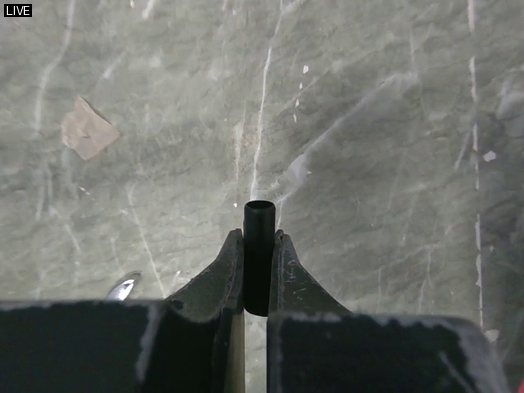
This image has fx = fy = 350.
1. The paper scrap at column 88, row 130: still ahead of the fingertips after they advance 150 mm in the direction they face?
no
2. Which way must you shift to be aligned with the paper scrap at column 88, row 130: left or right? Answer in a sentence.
Pretty sure it's left.
